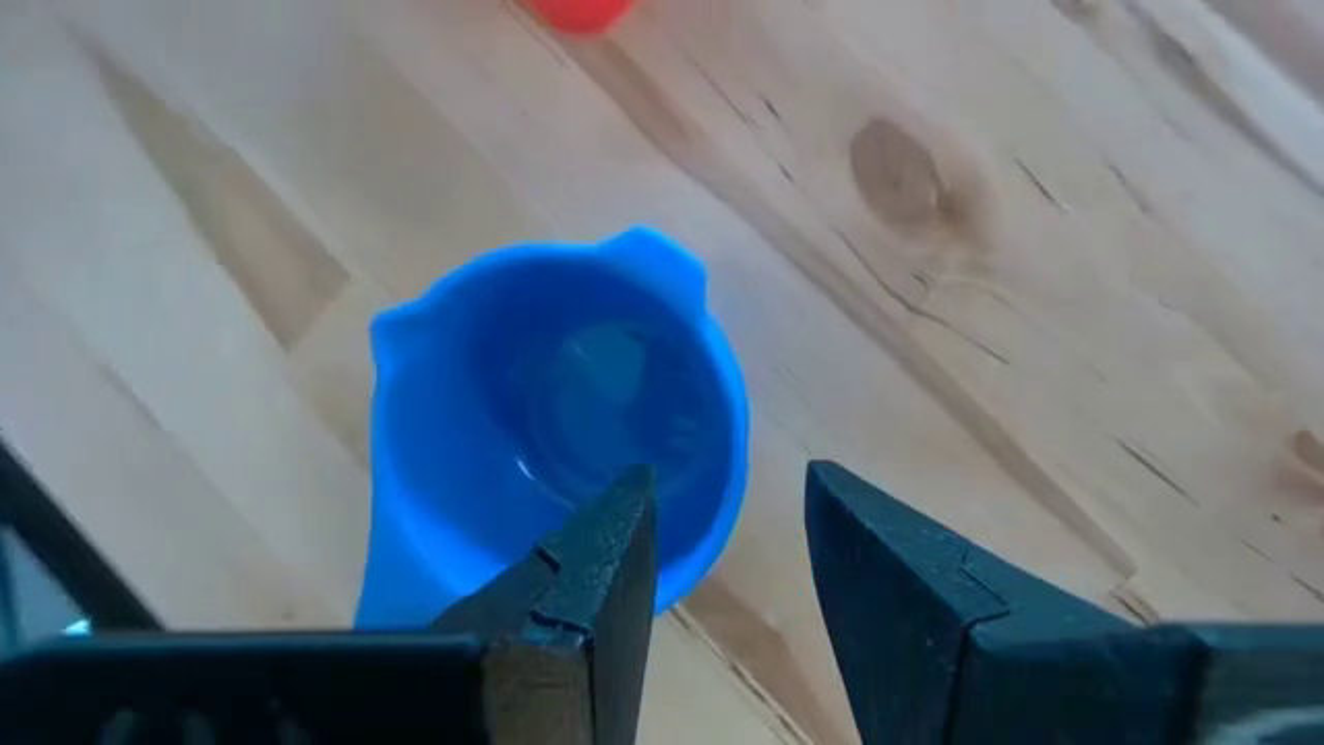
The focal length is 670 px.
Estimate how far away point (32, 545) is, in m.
0.222
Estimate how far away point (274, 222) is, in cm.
18.9
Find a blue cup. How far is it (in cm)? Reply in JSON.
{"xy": [559, 460], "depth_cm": 17.3}
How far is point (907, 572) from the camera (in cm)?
7.0
